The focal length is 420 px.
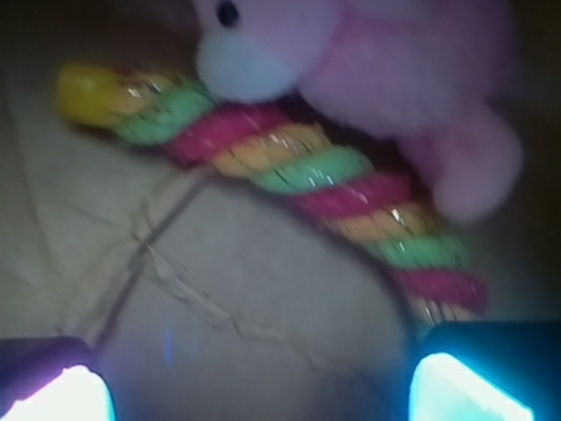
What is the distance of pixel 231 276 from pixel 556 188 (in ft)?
0.288

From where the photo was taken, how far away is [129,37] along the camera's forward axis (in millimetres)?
98

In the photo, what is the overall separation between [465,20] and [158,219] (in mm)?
73

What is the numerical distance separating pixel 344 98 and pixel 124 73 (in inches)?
1.80

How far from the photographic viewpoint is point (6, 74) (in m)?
0.092

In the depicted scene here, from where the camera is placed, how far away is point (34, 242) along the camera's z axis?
89mm

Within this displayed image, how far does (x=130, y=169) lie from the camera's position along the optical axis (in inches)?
3.78

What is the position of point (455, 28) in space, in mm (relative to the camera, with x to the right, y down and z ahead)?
(28, -28, 66)

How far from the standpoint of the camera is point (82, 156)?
0.308 feet

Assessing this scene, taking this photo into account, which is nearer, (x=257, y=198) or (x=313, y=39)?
(x=313, y=39)

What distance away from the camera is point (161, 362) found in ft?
0.308

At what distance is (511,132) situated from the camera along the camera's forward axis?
7.7 cm

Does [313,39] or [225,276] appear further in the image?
[225,276]

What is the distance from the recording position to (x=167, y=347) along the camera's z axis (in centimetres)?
9.5

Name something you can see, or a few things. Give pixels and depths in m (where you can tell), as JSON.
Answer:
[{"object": "multicolored rope", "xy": [289, 169]}, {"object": "pink plush toy", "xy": [367, 29], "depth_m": 0.066}]

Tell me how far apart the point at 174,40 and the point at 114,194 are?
1.59 inches

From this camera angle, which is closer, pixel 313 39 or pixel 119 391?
pixel 313 39

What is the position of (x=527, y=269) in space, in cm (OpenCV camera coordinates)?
(6.4, 1.5, 11.0)
